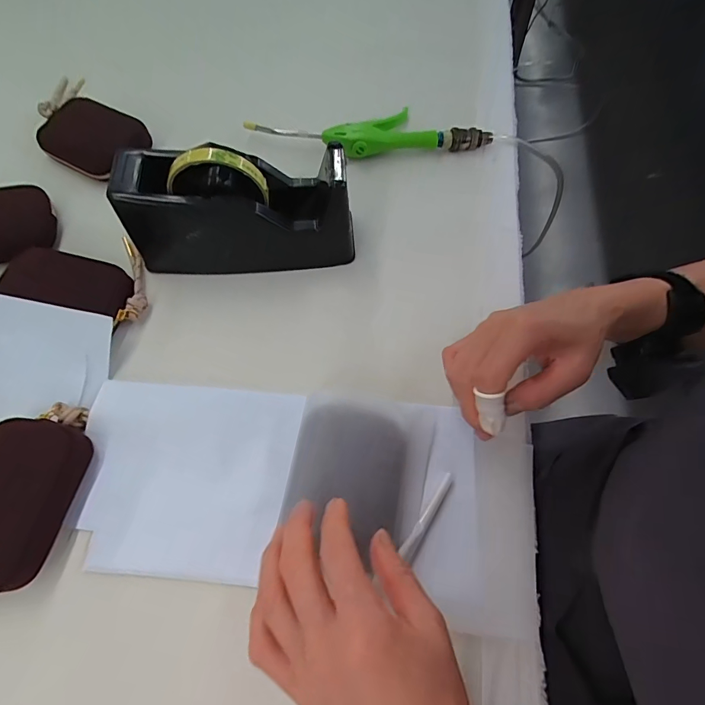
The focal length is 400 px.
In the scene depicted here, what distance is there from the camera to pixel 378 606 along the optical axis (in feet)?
0.613

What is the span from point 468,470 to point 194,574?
0.218 metres

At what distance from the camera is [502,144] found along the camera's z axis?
1.510 ft

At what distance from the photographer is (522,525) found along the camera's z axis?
306 mm

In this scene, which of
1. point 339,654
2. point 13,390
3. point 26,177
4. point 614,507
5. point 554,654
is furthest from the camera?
point 26,177

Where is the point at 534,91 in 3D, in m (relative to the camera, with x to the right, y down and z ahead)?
(0.729, -1.045, 1.599)

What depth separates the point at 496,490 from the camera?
12.45 inches

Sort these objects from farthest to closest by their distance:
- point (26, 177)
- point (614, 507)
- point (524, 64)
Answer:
point (524, 64) → point (26, 177) → point (614, 507)

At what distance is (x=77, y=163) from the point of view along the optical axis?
42.3 cm

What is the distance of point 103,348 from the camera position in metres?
0.343

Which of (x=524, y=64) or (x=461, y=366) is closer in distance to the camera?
(x=461, y=366)

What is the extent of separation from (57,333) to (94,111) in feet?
0.864

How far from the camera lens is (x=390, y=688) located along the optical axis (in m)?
0.174

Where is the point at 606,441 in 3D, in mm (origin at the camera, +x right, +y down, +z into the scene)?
(257, 90, 403)

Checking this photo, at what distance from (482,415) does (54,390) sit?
0.352 m

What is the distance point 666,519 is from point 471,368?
5.17 inches

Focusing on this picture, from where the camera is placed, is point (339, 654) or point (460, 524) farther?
point (460, 524)

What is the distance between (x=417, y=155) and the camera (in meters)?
0.456

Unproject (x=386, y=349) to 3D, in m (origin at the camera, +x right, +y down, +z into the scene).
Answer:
(0.036, -0.003, 0.421)

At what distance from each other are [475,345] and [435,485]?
11.5 centimetres

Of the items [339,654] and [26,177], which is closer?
[339,654]

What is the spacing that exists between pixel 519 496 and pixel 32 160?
0.582m

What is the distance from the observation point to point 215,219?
1.122ft
